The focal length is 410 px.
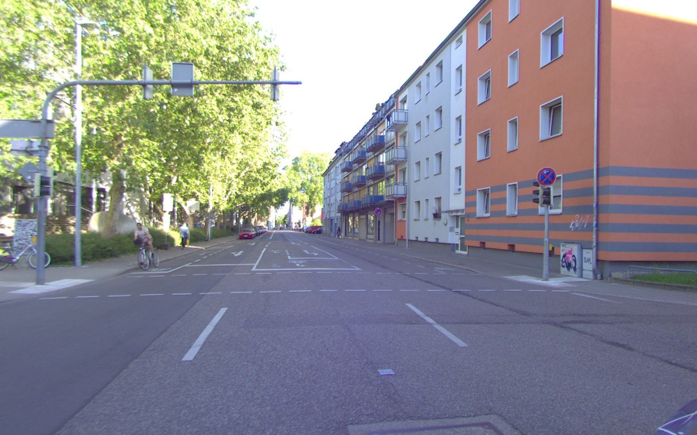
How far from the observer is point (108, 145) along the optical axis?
24754 mm

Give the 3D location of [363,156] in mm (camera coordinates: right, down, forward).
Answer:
(1679, -6678, 47371)

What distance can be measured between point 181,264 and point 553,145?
15507 mm

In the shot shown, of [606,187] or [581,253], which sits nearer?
[606,187]

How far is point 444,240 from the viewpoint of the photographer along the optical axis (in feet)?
82.6

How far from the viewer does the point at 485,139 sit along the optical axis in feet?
69.4

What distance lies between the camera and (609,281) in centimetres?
1247

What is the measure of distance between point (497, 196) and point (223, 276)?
12.9 m

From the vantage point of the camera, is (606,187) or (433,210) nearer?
(606,187)

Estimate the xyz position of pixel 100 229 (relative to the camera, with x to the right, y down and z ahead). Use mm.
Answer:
(-13292, 613, 21872)

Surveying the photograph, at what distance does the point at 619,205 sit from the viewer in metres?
12.9

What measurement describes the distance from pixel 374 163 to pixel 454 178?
16049 millimetres

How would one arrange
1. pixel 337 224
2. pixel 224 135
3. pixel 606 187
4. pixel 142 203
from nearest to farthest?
pixel 606 187 → pixel 224 135 → pixel 142 203 → pixel 337 224

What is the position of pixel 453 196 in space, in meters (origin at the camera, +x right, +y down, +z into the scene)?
(6.07, -1.17, 24.21)

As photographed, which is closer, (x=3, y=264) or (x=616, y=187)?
(x=616, y=187)

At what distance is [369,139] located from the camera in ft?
137

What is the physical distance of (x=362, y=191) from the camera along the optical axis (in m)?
50.0

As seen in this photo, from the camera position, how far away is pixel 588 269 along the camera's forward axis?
45.2 feet

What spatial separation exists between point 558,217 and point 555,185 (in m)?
1.36

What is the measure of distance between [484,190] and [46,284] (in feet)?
60.3

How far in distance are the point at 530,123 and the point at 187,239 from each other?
27.0 metres

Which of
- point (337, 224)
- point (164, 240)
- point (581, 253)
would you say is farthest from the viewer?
point (337, 224)

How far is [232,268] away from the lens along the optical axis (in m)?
15.3
